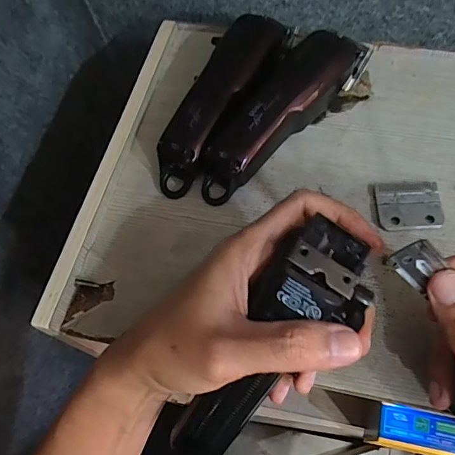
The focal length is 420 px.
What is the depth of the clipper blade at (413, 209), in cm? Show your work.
Edges: (374, 206), (441, 206)
Real size ≈ 5.0 cm
Apparent size = 441 − 374 = 67 px
Depth = focal length × real size ÷ apparent size = 420 × 5.0 ÷ 67 = 31.3 cm
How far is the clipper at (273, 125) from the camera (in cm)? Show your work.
Edges: (203, 199), (363, 44)
Real size ≈ 17.3 cm
Apparent size = √((363 − 203)² + (199 − 44)²) = 223 px
Depth = focal length × real size ÷ apparent size = 420 × 17.3 ÷ 223 = 32.6 cm
